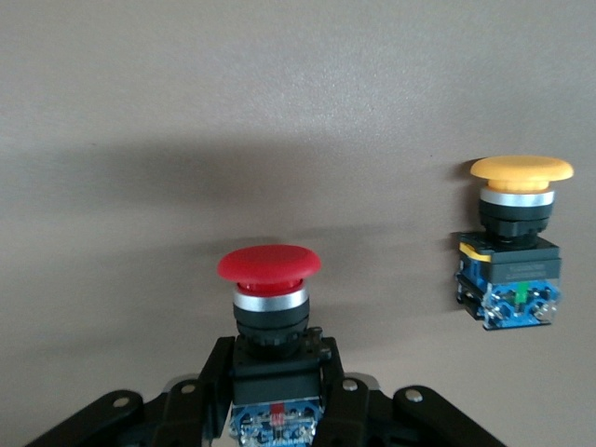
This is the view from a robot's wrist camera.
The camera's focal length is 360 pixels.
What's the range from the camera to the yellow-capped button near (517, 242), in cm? 15.7
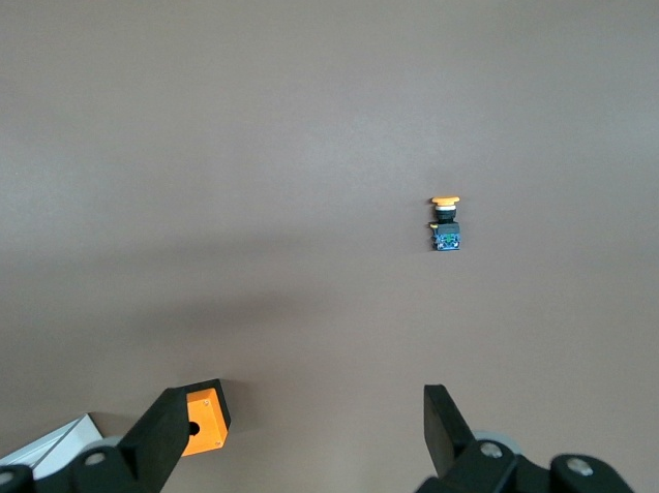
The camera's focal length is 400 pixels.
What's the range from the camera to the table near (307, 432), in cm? 64.0
